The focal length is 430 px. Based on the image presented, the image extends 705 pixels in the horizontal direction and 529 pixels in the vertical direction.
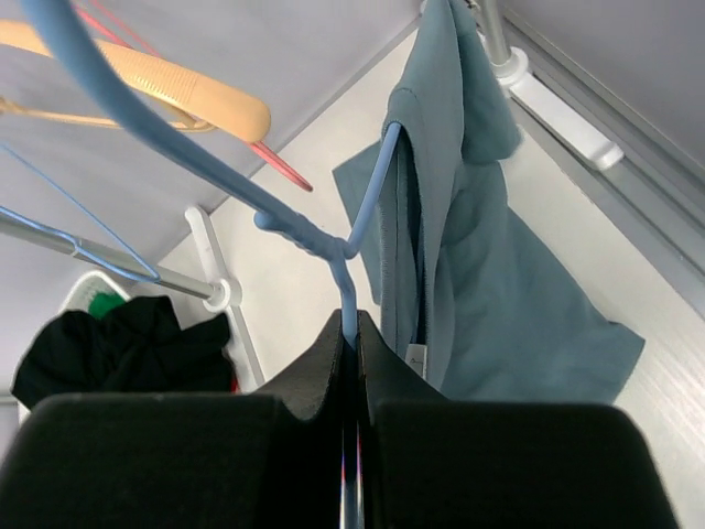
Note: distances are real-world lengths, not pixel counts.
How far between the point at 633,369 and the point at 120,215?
2.403 feet

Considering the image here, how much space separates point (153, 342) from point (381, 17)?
0.567 m

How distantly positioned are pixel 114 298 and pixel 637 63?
80.3 centimetres

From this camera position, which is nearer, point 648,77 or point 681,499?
point 681,499

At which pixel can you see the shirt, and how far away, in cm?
[485,298], 46.1 cm

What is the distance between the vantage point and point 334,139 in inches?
26.03

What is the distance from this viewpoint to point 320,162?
664mm

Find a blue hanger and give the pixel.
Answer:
(321, 237)

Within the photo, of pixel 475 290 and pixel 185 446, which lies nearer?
pixel 185 446

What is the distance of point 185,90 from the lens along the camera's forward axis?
0.756 ft

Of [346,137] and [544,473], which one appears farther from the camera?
[346,137]

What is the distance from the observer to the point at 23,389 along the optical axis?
2.006ft

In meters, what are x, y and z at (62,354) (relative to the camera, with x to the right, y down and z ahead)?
(-0.418, 0.128, 0.609)

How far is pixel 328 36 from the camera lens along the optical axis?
61.8 centimetres

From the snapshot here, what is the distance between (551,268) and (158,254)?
0.671 meters

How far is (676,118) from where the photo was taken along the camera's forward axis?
0.409 meters

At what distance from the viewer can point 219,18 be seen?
534mm

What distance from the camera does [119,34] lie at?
1.632 ft

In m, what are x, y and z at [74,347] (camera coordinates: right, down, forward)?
(-0.401, 0.118, 0.610)
